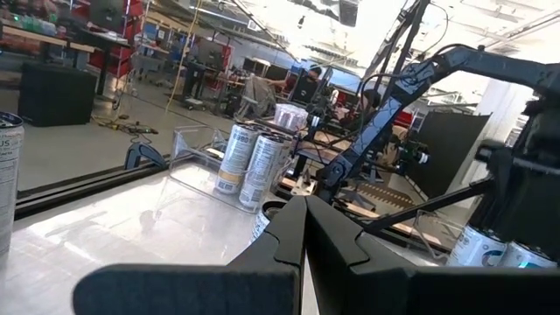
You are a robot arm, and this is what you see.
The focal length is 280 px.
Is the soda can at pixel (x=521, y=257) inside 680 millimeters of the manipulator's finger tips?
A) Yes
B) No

A

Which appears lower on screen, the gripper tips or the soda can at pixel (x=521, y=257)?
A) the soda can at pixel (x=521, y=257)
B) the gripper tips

A

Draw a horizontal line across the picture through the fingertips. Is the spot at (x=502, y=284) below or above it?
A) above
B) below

B

